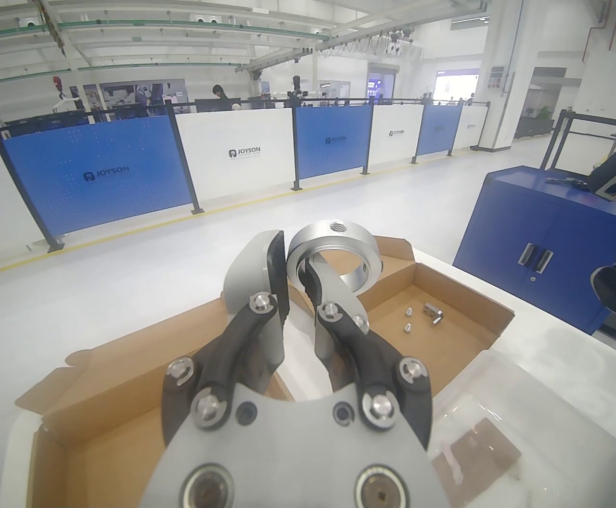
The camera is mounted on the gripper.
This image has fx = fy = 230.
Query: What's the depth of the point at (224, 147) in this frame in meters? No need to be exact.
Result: Around 2.8 m.
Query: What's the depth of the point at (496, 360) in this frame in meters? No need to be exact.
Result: Around 0.3 m.
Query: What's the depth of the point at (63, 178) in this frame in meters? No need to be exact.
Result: Around 2.1 m.
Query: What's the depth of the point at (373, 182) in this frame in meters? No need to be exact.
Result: Around 3.9 m.
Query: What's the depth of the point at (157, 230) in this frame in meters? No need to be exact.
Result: Around 2.6 m.
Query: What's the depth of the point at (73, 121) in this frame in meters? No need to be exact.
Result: Around 2.1 m.
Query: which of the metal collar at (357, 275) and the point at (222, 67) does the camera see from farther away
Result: The point at (222, 67).
